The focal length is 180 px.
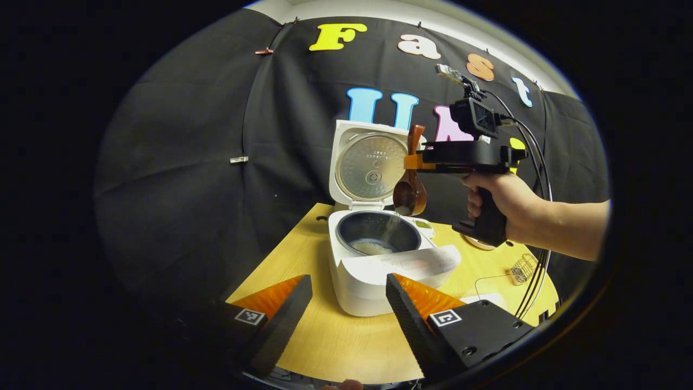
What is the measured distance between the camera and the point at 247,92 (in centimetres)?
59.7

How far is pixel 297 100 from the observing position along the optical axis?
678 mm

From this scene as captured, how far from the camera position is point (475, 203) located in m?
0.18

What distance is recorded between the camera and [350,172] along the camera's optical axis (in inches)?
17.15

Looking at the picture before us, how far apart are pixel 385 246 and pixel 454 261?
26.1 cm

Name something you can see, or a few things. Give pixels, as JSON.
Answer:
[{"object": "table", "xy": [325, 336]}]

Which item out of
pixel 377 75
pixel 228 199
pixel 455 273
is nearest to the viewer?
pixel 455 273

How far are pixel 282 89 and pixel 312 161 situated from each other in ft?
1.52

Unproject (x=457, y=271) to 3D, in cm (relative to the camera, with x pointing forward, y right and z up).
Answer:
(42.8, 35.5, -26.4)

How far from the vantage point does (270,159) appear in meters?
0.79

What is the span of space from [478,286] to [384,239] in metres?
0.36

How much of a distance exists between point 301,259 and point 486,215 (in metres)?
0.46

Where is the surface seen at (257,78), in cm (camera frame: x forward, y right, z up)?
(58.5, -45.9, 69.6)

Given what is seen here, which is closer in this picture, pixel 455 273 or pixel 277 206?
pixel 455 273

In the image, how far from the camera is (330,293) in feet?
1.15

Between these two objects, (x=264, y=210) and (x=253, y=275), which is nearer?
(x=253, y=275)

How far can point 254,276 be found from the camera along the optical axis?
356 millimetres

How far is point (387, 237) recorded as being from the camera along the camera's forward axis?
494 millimetres
